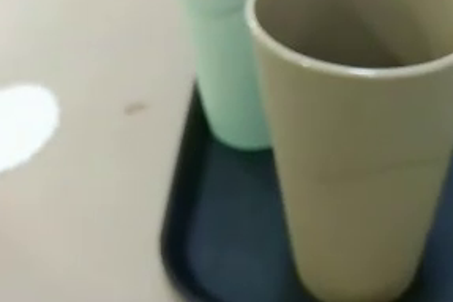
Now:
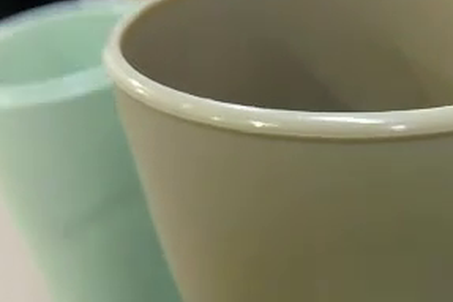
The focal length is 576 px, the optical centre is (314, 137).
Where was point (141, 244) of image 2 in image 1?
hidden
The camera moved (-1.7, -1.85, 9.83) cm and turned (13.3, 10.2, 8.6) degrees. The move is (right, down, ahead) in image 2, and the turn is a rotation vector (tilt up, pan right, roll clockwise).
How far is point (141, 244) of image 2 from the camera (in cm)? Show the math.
In image 1: hidden, so can't triangulate
Estimated depth ≈ 20.1 cm
